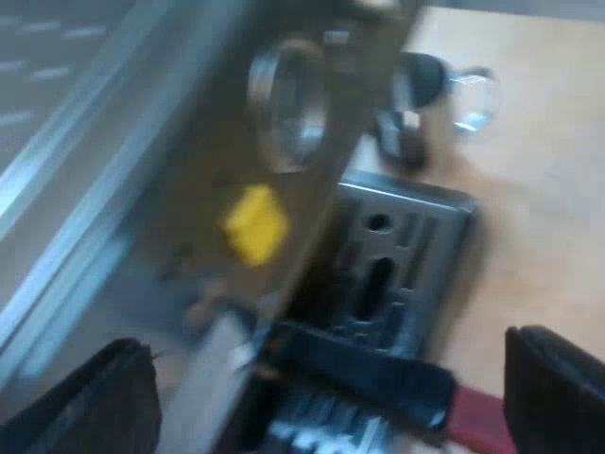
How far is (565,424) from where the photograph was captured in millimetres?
93

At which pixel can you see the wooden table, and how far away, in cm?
(539, 217), 48.7 cm

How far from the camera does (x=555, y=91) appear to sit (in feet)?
1.848

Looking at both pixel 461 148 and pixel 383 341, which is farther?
pixel 461 148

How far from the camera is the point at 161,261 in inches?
6.29

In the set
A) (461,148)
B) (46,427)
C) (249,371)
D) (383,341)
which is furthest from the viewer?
(461,148)

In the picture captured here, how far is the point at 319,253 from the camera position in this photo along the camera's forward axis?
17.50 inches

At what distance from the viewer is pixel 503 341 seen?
1.414 feet

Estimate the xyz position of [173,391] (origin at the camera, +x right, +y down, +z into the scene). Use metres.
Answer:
(-0.039, 0.043, 0.166)

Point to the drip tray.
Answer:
(402, 250)

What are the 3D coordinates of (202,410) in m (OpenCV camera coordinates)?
(-0.033, 0.053, 0.179)

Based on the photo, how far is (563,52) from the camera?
59.2 cm

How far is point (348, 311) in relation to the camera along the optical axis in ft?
1.344

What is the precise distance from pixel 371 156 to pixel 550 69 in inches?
8.21

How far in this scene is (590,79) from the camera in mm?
562

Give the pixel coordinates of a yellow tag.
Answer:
[255, 222]

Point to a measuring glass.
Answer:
[473,100]

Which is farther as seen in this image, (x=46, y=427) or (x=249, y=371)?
(x=249, y=371)

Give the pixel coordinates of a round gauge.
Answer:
(288, 103)

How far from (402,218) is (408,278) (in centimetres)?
5.4

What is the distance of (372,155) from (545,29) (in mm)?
252

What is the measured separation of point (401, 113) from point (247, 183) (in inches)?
12.24

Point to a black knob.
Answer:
(417, 78)
